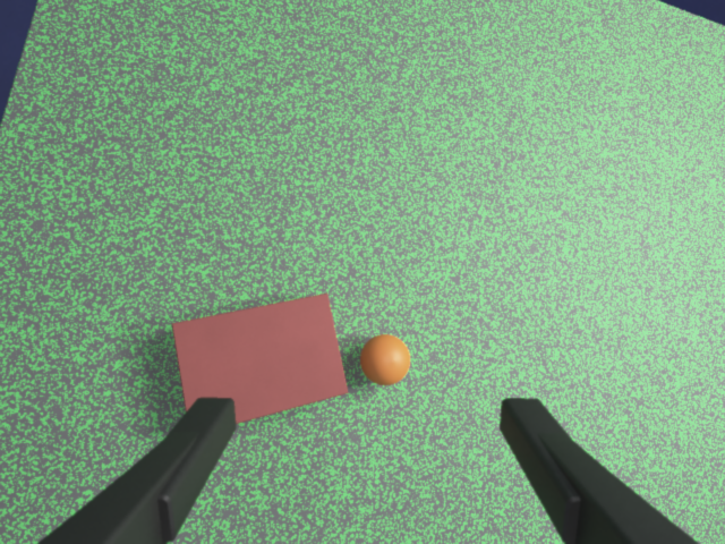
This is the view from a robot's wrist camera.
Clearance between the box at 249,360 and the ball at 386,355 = 1.7 centimetres
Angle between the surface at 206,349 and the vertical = 90 degrees
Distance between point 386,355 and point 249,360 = 9.9 centimetres
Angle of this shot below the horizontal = 73 degrees
